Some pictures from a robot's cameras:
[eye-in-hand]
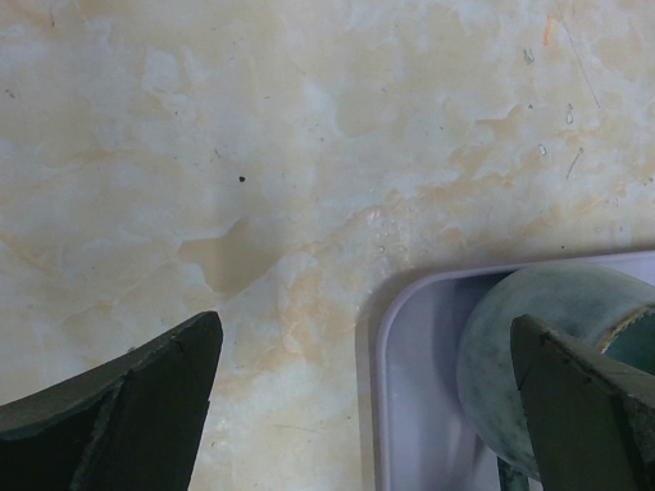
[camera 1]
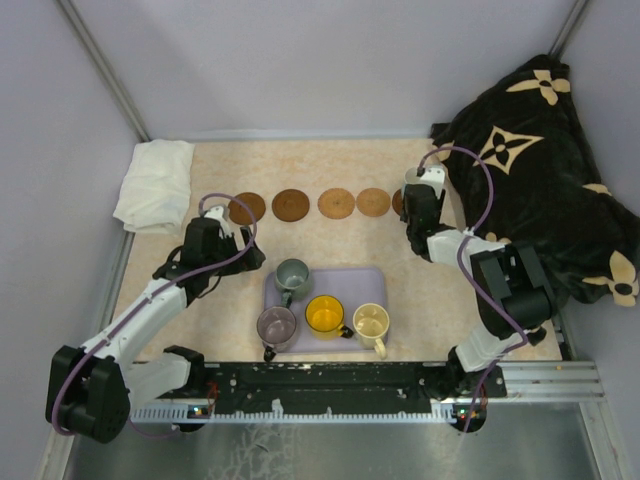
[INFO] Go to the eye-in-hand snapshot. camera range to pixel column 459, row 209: 244 mm
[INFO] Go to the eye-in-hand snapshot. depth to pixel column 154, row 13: 203 mm
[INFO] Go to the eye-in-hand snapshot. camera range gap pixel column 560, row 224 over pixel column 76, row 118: 62 mm
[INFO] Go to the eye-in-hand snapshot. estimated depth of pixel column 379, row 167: 231 mm
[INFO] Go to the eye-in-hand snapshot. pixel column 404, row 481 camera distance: 242 mm
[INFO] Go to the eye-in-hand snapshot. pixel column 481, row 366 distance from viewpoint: 202 mm
